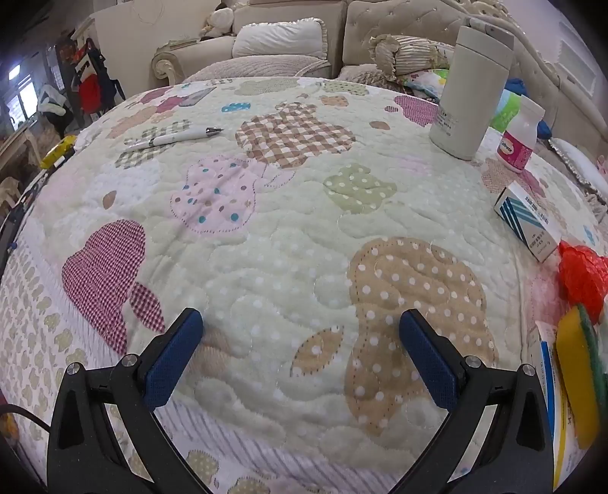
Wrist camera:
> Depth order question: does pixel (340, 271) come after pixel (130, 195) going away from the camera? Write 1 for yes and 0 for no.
0
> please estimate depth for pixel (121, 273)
approx. 126 mm
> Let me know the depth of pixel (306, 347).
approx. 104 mm
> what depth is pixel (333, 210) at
approx. 154 mm
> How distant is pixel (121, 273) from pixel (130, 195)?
approx. 87 mm
